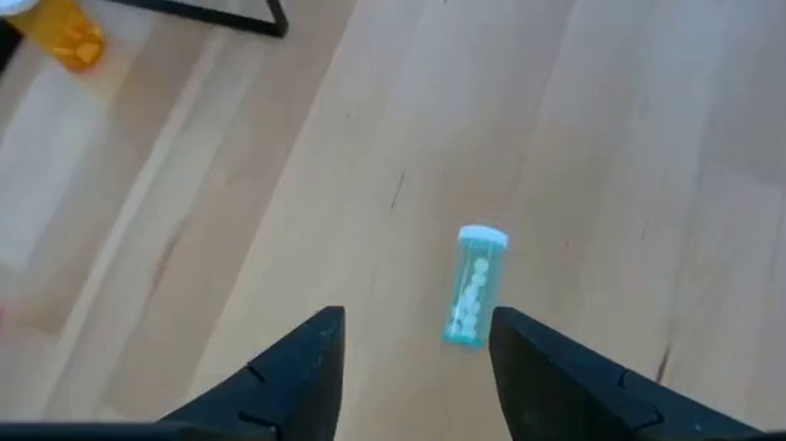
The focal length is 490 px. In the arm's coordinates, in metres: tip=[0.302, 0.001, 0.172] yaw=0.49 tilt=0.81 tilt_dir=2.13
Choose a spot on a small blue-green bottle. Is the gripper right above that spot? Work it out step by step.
Small blue-green bottle: pixel (483, 241)
Where the gripper would land: (415, 428)
Offset right in the image: about 0.042 m
Offset up in the image: about 0.096 m
Image right, in the arm's axes = (cos(yaw), sin(yaw)) = (cos(0.49), sin(0.49)) = (0.882, 0.471)
Image up, in the arm's axes = (-sin(yaw), cos(yaw)) = (-0.471, 0.882)
Move = offset right * image right + offset up * image up = 0.042 * (0.882, 0.471) + 0.096 * (-0.471, 0.882) = (-0.008, 0.104) m
New position = tip + move = (0.302, 0.001) + (-0.008, 0.104) = (0.294, 0.105) m
Distance to move = sqrt((-0.008)^2 + 0.104^2) = 0.104 m
Lined up (within 0.02 m)? 0.104 >= 0.02, so no
